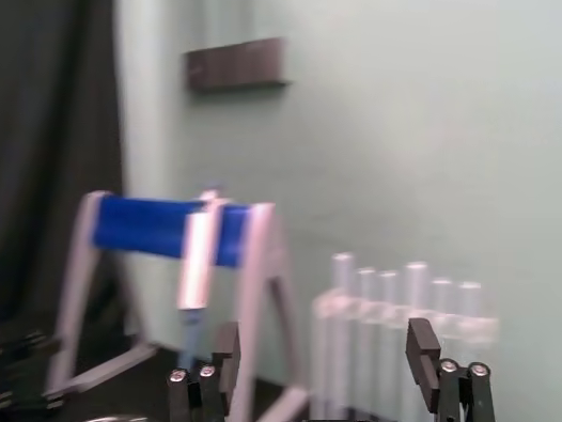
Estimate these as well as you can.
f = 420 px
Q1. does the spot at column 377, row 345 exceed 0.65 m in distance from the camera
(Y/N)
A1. N

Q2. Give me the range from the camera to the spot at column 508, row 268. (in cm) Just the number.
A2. 69.5

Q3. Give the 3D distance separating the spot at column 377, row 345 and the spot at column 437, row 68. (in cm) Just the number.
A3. 50.8

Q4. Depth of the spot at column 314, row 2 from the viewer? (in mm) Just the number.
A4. 799

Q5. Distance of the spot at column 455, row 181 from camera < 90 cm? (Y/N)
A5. Y

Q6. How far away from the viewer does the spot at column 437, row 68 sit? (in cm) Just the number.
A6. 70.5

